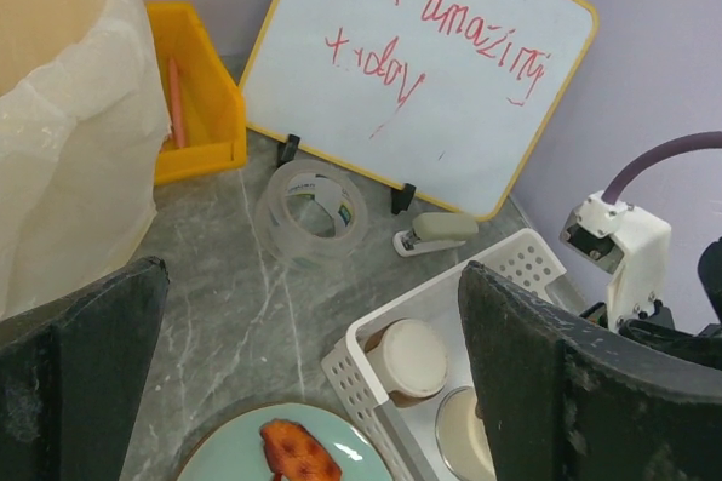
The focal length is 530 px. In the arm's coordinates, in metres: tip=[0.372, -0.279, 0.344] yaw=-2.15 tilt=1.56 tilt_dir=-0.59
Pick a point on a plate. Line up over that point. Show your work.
Plate: at (228, 468)
Going straight down, the gripper lands at: (134, 475)
Offset right in the picture ≈ 0.066 m
Offset up in the picture ≈ 0.010 m
Picture right, in the arm's axes = (cos(yaw), sin(yaw)) = (cos(-2.15), sin(-2.15)) = (-0.547, -0.837)
Picture up, in the arm's axes = (-sin(yaw), cos(yaw)) = (0.837, -0.547)
Move = offset right · picture right + offset up · picture up = 0.066 · (-0.547, -0.837) + 0.010 · (0.837, -0.547) = (-0.028, -0.061) m
Goal = tip + move = (0.372, -0.279) + (-0.028, -0.061) = (0.344, -0.340) m
Length of the move = √((-0.028)² + (-0.061)²) = 0.067 m
Lined up before moving (within 0.02 m)? 0.067 ≥ 0.02, so no
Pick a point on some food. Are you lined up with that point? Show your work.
Food: at (299, 459)
Going straight down, the gripper lands at: (134, 475)
Offset right in the picture ≈ 0.117 m
Offset up in the picture ≈ 0.018 m
Picture right, in the arm's axes = (cos(yaw), sin(yaw)) = (cos(-2.15), sin(-2.15)) = (-0.547, -0.837)
Picture up, in the arm's axes = (-sin(yaw), cos(yaw)) = (0.837, -0.547)
Move = offset right · picture right + offset up · picture up = 0.117 · (-0.547, -0.837) + 0.018 · (0.837, -0.547) = (-0.049, -0.108) m
Goal = tip + move = (0.372, -0.279) + (-0.049, -0.108) = (0.323, -0.387) m
Length of the move = √((-0.049)² + (-0.108)²) = 0.119 m
Lined up (within 0.02 m)? 0.119 ≥ 0.02, so no
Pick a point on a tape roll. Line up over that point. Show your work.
Tape roll: at (309, 183)
Going straight down, the gripper lands at: (134, 475)
Offset right in the picture ≈ 0.109 m
Offset up in the picture ≈ 0.289 m
Picture right, in the arm's axes = (cos(yaw), sin(yaw)) = (cos(-2.15), sin(-2.15)) = (-0.547, -0.837)
Picture up, in the arm's axes = (-sin(yaw), cos(yaw)) = (0.837, -0.547)
Move = offset right · picture right + offset up · picture up = 0.109 · (-0.547, -0.837) + 0.289 · (0.837, -0.547) = (0.182, -0.249) m
Goal = tip + move = (0.372, -0.279) + (0.182, -0.249) = (0.554, -0.528) m
Length of the move = √(0.182² + (-0.249)²) = 0.308 m
Lined up before moving (within 0.02 m)? 0.308 ≥ 0.02, so no
